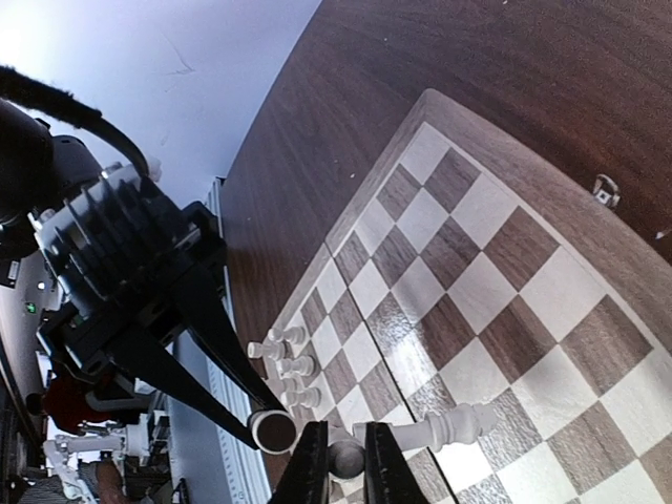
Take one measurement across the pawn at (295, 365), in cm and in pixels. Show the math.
Real size ~ 2.9 cm
Edge pixels: (277, 365), (315, 365)
Size in pixels = 315 - 277 = 38 px
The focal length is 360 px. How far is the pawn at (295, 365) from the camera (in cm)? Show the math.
Distance = focal length * real size / size in pixels = 360 * 2.9 / 38 = 27.5 cm
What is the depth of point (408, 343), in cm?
19.5
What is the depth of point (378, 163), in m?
0.251
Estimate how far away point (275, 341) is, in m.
0.321
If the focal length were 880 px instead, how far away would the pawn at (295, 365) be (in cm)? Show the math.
Distance = focal length * real size / size in pixels = 880 * 2.9 / 38 = 67.2 cm
